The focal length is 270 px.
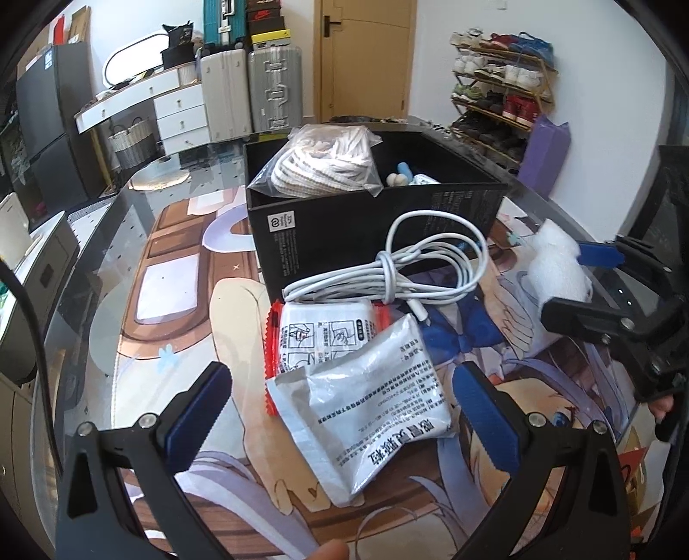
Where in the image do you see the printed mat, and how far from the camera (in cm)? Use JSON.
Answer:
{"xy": [181, 302], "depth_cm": 16.6}

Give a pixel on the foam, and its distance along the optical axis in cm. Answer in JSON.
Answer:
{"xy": [558, 267], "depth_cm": 11.3}

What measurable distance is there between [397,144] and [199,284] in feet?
0.71

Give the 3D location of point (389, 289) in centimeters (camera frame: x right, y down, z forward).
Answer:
(2.5, 0.2, 13.9)

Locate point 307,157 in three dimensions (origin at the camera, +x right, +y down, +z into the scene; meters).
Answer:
(-0.019, -0.067, 0.126)

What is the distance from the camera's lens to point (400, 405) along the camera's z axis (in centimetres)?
11.1

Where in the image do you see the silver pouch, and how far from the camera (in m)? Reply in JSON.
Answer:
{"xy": [379, 405], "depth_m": 0.109}

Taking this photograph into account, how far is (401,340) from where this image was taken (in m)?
0.12

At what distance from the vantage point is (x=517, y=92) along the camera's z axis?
903 mm

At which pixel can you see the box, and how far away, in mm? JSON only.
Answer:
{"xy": [370, 224], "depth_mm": 142}

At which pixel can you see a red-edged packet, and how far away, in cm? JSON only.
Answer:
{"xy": [319, 332], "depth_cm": 12.9}

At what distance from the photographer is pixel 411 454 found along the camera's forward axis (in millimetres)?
108

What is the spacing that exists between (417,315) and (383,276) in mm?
35

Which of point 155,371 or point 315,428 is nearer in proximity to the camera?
point 315,428

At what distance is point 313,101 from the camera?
6.106ft

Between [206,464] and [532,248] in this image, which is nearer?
[206,464]

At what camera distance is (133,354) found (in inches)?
5.26

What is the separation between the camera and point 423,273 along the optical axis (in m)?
0.19

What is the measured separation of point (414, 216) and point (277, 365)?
11.1cm

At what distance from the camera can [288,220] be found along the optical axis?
12.3 centimetres

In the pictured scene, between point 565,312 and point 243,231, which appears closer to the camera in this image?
point 565,312

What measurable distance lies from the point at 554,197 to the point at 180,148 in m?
2.42
